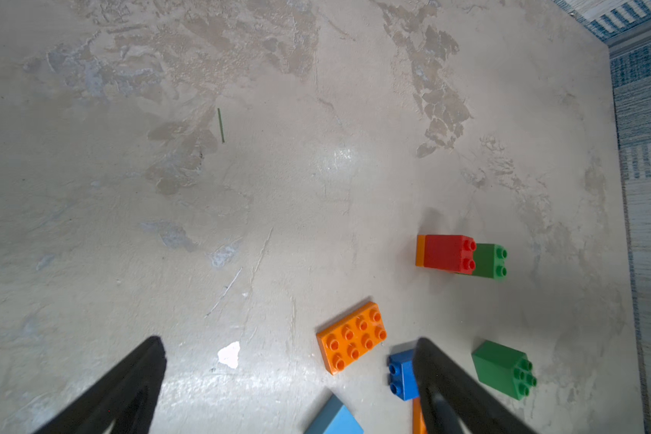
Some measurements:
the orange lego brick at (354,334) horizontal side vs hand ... Right
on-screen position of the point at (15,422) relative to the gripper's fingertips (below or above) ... Below
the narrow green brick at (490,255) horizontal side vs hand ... Right
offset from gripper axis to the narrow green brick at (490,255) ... Right by 19.0 centimeters; down by 6.1 centimeters
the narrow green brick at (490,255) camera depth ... 24.4 centimeters
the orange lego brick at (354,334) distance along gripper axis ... 8.7 centimeters
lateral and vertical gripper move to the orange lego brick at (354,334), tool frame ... Right by 5.5 centimeters; down by 10.3 centimeters
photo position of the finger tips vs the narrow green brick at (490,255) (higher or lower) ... Lower
